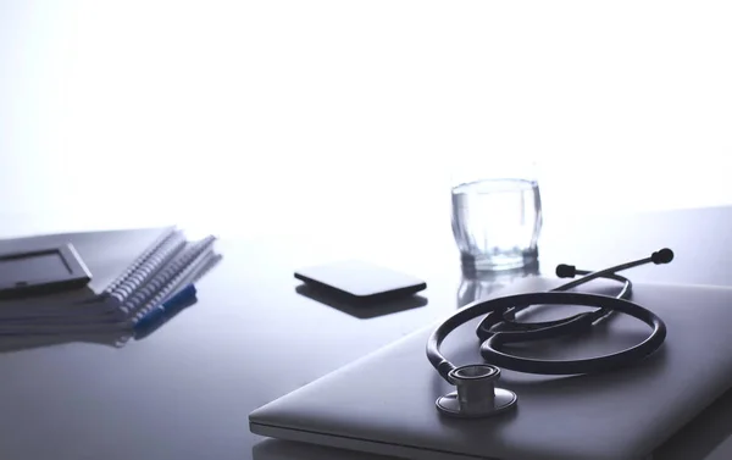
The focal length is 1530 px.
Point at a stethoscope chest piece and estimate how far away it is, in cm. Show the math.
Pixel: (476, 393)
Edge pixels: (436, 402), (515, 393)
Size in the image = sqrt((515 - 436)^2 + (402 - 393)^2) = 80 px
Physical size ≈ 4.6 cm
Depth = focal length * physical size / size in the image = 1530 * 4.6 / 80 = 88.0 cm
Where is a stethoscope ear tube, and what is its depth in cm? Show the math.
Pixel: (548, 333)
Edge pixels: (428, 338), (665, 328)
Size in the image = sqrt((665 - 428)^2 + (338 - 328)^2) = 237 px
Physical size ≈ 15.0 cm
Depth = focal length * physical size / size in the image = 1530 * 15.0 / 237 = 96.8 cm
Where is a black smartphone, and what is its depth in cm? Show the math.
Pixel: (360, 281)
Edge pixels: (295, 275), (426, 287)
Size in the image = sqrt((426 - 295)^2 + (287 - 275)^2) = 132 px
Physical size ≈ 11.4 cm
Depth = focal length * physical size / size in the image = 1530 * 11.4 / 132 = 132.1 cm
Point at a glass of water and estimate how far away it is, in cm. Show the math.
Pixel: (498, 216)
Edge pixels: (492, 270), (503, 165)
Size in the image = sqrt((503 - 492)^2 + (270 - 165)^2) = 106 px
Physical size ≈ 9.5 cm
Depth = focal length * physical size / size in the image = 1530 * 9.5 / 106 = 137.1 cm
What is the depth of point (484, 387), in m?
0.88
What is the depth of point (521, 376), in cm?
93.3
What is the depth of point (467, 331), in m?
1.05
